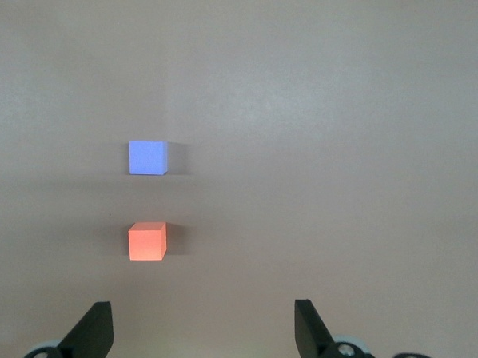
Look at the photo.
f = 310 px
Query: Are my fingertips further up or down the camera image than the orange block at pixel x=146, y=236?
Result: down
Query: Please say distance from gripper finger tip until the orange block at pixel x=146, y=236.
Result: 44.8 cm
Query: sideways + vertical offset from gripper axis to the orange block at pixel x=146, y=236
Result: left: 13.3 cm, down: 7.2 cm
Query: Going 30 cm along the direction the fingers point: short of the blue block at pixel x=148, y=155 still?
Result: yes
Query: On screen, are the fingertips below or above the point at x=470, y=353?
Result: above
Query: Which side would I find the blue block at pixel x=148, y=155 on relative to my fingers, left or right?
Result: left
